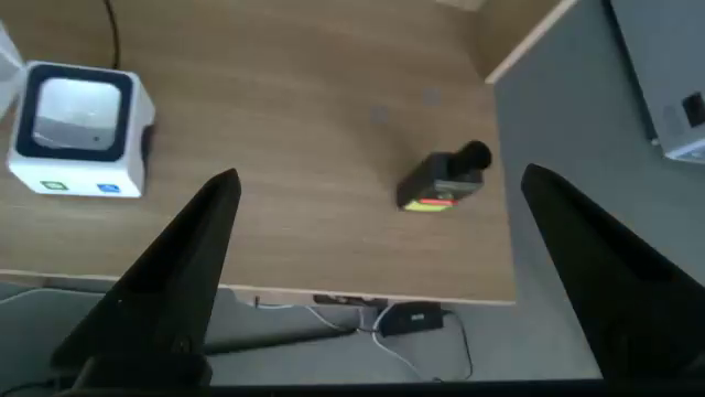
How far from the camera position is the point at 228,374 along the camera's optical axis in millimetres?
961

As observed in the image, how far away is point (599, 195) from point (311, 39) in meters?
1.61

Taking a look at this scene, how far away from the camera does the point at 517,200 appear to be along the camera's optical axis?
1.47m

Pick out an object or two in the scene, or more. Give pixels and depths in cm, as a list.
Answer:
- black bottle [443,182]: 36.2 cm
- scanner [77,130]: 32.7 cm

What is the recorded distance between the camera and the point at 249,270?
385 millimetres

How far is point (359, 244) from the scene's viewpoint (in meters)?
0.42

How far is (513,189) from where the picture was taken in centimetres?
147.9

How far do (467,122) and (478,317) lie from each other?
935mm

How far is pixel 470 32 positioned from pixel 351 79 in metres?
0.25

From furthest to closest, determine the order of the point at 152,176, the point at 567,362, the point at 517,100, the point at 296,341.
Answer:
the point at 517,100 → the point at 567,362 → the point at 296,341 → the point at 152,176

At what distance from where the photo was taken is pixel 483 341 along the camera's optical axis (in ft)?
4.01

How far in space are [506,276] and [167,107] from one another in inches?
18.31

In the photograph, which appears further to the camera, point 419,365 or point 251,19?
point 419,365

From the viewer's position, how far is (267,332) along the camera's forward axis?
3.343 ft

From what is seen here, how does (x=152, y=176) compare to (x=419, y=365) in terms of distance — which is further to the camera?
(x=419, y=365)

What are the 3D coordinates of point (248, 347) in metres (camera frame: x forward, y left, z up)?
(0.993, 0.284, -0.415)

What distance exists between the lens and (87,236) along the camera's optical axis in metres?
0.35

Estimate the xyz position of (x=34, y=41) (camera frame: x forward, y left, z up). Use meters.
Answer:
(0.396, 0.352, 0.177)
